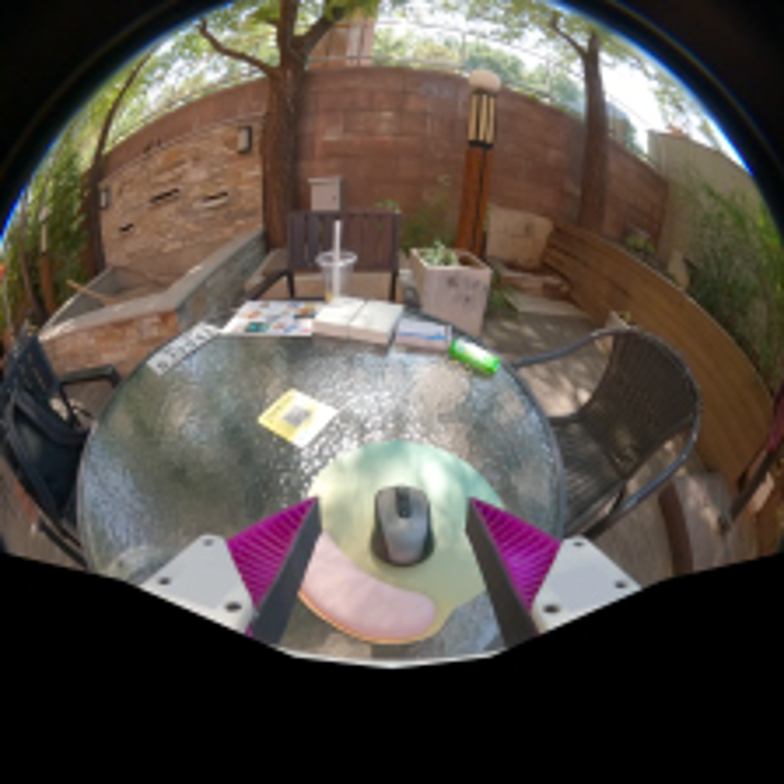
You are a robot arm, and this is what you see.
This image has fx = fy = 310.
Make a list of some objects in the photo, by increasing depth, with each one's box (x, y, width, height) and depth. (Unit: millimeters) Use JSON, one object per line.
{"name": "gray computer mouse", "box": [371, 486, 63, 81], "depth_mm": 260}
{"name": "green mouse pad", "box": [308, 441, 192, 193], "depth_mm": 331}
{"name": "yellow card", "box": [259, 388, 77, 60], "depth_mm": 414}
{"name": "green bottle", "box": [448, 340, 52, 34], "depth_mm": 532}
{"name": "white book", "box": [396, 318, 56, 32], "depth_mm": 569}
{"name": "white book", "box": [346, 301, 56, 42], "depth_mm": 571}
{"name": "white book", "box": [312, 298, 52, 38], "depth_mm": 580}
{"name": "clear plastic cup", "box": [315, 252, 42, 49], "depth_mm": 614}
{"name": "magazine", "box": [224, 301, 102, 35], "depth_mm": 624}
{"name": "black wicker chair", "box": [511, 329, 189, 210], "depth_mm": 695}
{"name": "brown wooden bench", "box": [245, 210, 157, 91], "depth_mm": 1162}
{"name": "white planter box", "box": [410, 248, 84, 88], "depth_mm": 1792}

